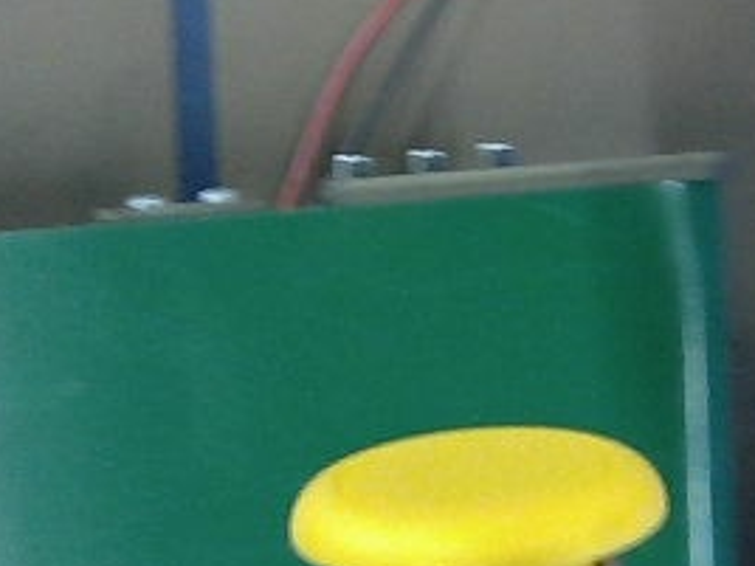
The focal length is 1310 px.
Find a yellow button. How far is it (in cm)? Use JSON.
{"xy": [466, 525], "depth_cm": 14.4}
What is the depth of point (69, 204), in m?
0.33
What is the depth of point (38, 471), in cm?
26.2
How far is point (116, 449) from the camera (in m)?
0.26
